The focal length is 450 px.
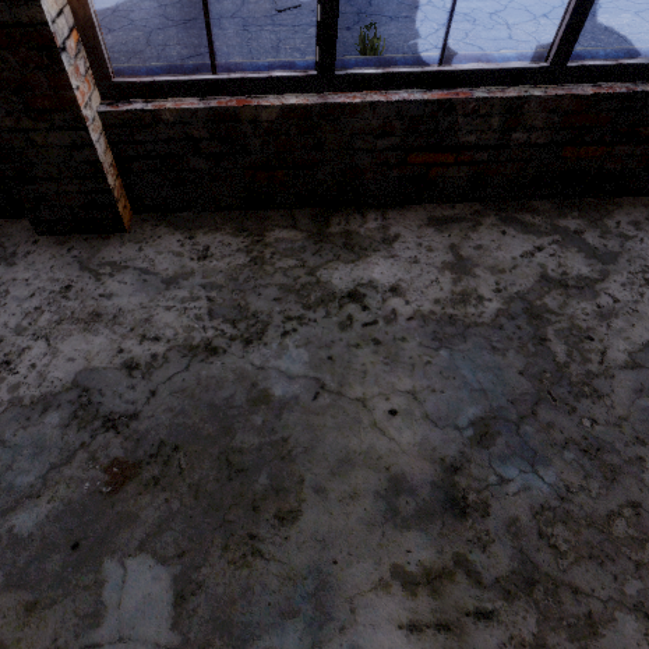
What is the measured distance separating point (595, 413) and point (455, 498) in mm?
842

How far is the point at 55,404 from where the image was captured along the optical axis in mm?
2067

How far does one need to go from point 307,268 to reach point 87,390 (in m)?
1.42

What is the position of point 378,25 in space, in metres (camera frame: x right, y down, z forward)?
(0.95, -5.45, 8.70)

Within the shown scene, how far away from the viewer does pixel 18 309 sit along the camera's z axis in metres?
2.44

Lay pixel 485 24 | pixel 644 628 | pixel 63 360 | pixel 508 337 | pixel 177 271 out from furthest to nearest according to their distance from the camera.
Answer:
pixel 485 24
pixel 177 271
pixel 508 337
pixel 63 360
pixel 644 628

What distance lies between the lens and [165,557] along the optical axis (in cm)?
167

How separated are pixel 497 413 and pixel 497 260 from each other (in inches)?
43.2

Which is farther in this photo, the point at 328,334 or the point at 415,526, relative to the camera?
the point at 328,334

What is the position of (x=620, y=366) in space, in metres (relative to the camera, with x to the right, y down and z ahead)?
(1.48, 0.22, 2.40)

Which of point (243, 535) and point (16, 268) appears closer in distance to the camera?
point (243, 535)

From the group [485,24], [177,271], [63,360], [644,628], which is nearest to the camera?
[644,628]

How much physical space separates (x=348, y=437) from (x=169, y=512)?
848 mm

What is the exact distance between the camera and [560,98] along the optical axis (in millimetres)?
2762

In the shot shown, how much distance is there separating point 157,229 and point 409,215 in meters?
1.70

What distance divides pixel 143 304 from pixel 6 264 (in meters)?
1.00

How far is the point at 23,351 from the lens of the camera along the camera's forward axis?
2.26m

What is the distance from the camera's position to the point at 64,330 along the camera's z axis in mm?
2362

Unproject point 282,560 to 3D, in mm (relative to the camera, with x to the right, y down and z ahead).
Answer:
(-168, 932, 1695)

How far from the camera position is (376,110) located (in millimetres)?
2690

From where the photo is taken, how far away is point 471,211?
319 cm

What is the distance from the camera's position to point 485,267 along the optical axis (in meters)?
2.84

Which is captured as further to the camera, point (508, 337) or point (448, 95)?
point (448, 95)
